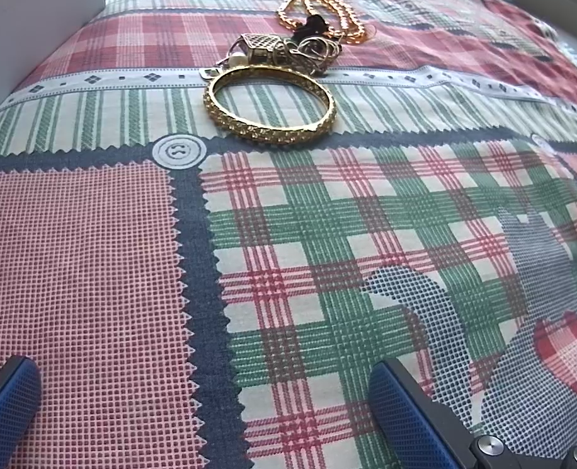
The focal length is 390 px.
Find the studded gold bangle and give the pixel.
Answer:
[269, 106]

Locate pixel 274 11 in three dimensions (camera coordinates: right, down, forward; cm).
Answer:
(-0.3, -18.3, 28.3)

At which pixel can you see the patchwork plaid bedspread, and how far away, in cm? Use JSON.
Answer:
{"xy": [334, 276], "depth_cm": 13.6}

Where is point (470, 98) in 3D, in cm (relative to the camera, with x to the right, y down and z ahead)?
(13.2, -9.4, 24.0)

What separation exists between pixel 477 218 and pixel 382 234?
5.6 centimetres

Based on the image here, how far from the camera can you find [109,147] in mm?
155

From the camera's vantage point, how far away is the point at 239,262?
0.132 meters

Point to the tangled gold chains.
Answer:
(318, 17)

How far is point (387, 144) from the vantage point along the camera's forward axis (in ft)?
0.619

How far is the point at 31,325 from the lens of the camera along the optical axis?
0.102m

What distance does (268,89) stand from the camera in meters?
0.202

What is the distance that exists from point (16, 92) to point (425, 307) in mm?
235

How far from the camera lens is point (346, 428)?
4.05 inches

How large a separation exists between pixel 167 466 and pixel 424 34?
14.38 inches

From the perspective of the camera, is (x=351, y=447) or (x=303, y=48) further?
(x=303, y=48)

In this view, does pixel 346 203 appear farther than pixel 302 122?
No

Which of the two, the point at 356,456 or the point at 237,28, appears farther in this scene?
the point at 237,28

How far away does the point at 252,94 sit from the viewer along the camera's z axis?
0.197 meters

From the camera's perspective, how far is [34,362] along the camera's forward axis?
9.0 cm

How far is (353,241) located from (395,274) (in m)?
0.020
